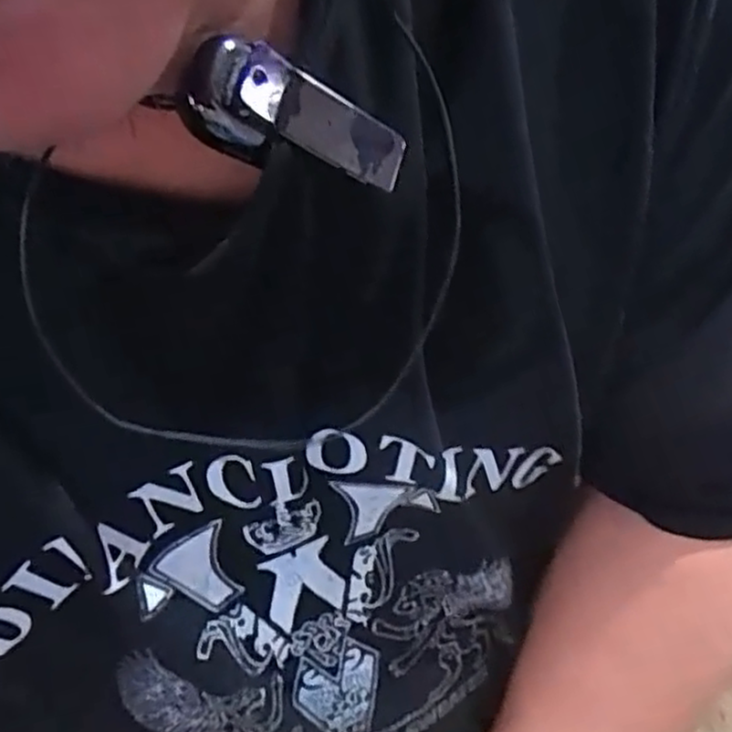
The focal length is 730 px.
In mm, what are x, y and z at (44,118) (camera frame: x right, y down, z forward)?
(-53, -41, 121)

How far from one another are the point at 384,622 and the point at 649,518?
0.132 metres

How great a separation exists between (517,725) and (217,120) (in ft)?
1.042

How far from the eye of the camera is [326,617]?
0.294 m

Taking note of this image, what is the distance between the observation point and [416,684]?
327 mm

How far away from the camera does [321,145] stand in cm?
17.8

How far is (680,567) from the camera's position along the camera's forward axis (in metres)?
0.320

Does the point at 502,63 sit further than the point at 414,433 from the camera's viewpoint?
No

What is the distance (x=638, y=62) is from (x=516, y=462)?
136 millimetres

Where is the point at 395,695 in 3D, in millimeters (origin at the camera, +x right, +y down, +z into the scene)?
(13, 146, 321)

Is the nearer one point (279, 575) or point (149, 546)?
point (149, 546)

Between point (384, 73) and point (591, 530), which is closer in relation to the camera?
point (384, 73)

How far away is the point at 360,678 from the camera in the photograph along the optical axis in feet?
1.016

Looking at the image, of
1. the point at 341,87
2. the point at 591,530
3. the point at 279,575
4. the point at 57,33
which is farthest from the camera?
the point at 591,530

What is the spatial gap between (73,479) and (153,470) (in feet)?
0.088

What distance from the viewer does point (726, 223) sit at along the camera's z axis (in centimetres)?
23.3

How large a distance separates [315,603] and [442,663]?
0.082 m

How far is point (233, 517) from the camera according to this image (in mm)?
257

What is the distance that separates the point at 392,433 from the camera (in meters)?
0.244

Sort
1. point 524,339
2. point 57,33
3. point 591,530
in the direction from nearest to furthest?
point 57,33
point 524,339
point 591,530

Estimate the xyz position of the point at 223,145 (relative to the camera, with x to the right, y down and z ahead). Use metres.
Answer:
(-0.035, -0.054, 0.178)

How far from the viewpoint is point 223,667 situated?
0.267 metres

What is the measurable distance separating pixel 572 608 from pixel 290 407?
20.7cm
